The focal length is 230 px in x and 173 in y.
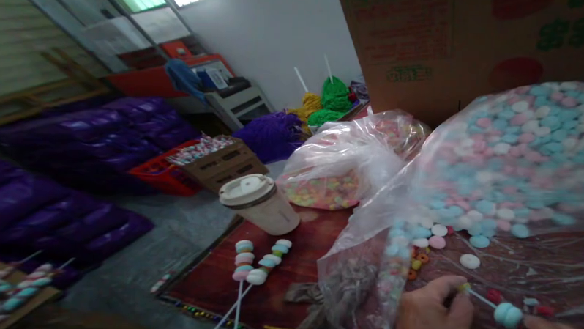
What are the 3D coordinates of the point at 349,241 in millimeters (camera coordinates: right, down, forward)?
(73, 137, 297)

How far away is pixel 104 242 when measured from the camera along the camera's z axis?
66.08 inches

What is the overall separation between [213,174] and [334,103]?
107.6cm

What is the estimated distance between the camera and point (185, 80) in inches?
88.03

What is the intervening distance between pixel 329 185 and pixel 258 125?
1.841 meters

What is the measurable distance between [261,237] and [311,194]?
146mm

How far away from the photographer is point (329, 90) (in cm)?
191.2

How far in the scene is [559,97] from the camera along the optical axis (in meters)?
0.301

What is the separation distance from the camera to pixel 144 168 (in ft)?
7.460

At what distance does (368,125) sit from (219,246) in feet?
1.559

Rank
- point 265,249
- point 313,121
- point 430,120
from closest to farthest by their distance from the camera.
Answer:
point 265,249 → point 430,120 → point 313,121

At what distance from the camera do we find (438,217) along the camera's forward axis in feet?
1.044

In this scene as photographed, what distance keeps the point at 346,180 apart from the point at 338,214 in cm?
9.4

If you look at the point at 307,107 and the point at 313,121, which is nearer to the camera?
the point at 313,121

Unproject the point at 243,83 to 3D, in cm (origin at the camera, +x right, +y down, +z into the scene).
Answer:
(-39.0, -97.0, 257.7)

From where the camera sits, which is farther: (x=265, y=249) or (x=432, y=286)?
(x=265, y=249)

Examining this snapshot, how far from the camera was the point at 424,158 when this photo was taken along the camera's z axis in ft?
1.232

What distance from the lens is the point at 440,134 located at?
382mm

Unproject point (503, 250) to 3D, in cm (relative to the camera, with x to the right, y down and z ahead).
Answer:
(29.6, 16.4, 24.9)

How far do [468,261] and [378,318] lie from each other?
0.517 feet

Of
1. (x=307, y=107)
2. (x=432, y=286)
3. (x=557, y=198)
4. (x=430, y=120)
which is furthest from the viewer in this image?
(x=307, y=107)

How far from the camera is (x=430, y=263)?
0.934 ft
